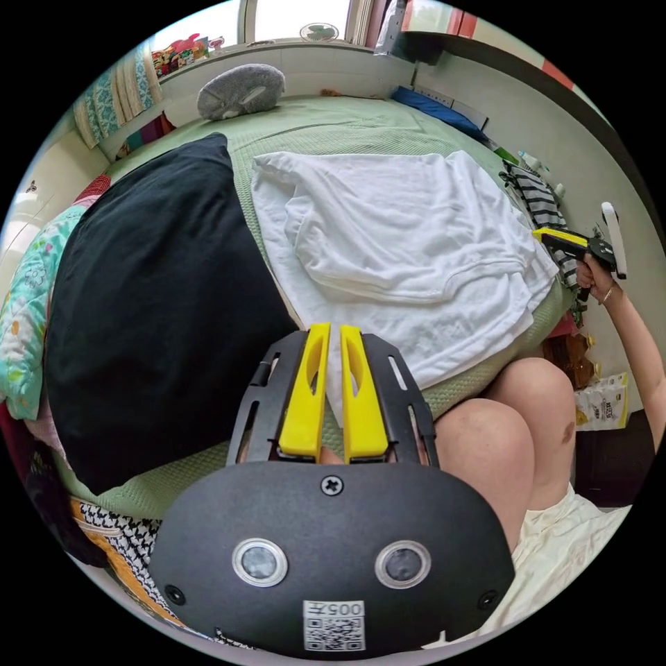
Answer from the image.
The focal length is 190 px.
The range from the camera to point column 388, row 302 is 21 cm.
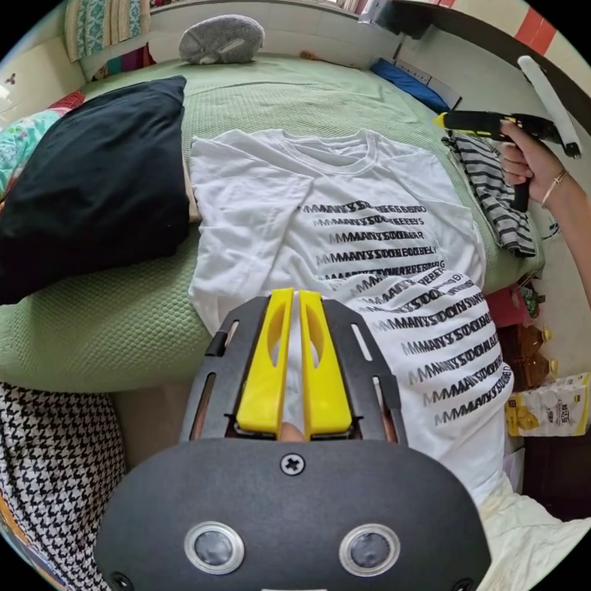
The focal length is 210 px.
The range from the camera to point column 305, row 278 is 26 cm.
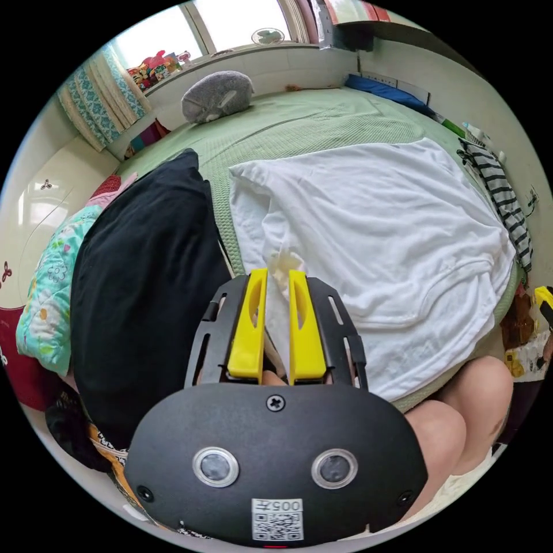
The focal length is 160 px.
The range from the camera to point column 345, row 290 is 18 cm.
